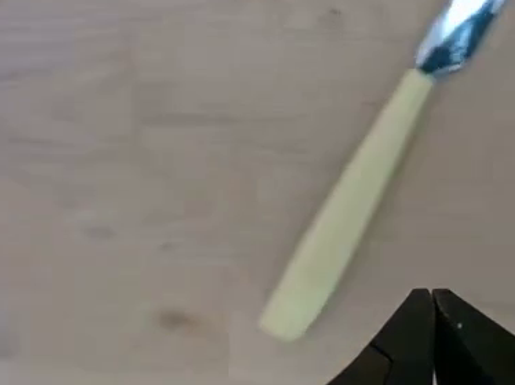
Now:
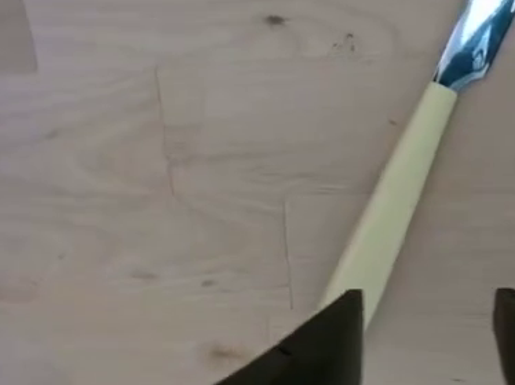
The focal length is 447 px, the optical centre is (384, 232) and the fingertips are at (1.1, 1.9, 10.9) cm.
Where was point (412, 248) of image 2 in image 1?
[377, 231]
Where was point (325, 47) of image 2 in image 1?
[309, 20]
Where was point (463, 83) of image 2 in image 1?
[440, 73]
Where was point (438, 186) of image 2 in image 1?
[409, 170]
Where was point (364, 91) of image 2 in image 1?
[344, 69]
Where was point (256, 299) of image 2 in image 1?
[216, 267]
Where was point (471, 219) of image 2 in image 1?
[435, 207]
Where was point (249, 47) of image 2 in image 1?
[233, 10]
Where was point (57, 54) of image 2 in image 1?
out of view
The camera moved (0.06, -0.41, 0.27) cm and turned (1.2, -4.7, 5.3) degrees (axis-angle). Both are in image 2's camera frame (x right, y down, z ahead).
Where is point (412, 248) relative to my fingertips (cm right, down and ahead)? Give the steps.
In image 1: (377, 231)
Lens distortion: small
With the camera's turn undone = (377, 231) rotated by (-1.2, 4.7, -5.3) degrees = (414, 239)
Parallax in y = 239 − 248 = -9 px, too small to triangulate
Estimated depth ≈ 16.9 cm
Right of the camera = (x − centre x) × depth ÷ focal length = (412 − 384) × 16.9 ÷ 447 = 1.1 cm
Down from the camera = (y − centre y) × depth ÷ focal length = (248 − 232) × 16.9 ÷ 447 = 0.6 cm
From the fingertips = (right, down, depth) − fingertips = (1.1, 0.6, 16.9) − (1.1, 1.9, 10.9) = (0.0, -1.3, 6.0) cm
Would closing now pinch that exact spot? no
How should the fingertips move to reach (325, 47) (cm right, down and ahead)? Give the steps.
In image 1: (309, 20)
Lens distortion: small
With the camera's turn undone = (309, 20) rotated by (-1.2, 4.7, -5.3) degrees = (328, 40)
Parallax in y = 40 − 47 = -7 px, too small to triangulate
Estimated depth ≈ 15.5 cm
Right of the camera = (x − centre x) × depth ÷ focal length = (325 − 384) × 15.5 ÷ 447 = -2.0 cm
Down from the camera = (y − centre y) × depth ÷ focal length = (47 − 232) × 15.5 ÷ 447 = -6.4 cm
From the fingertips = (right, down, depth) − fingertips = (-2.0, -6.4, 15.5) − (1.1, 1.9, 10.9) = (-3.1, -8.3, 4.6) cm
Would closing now pinch that exact spot? no
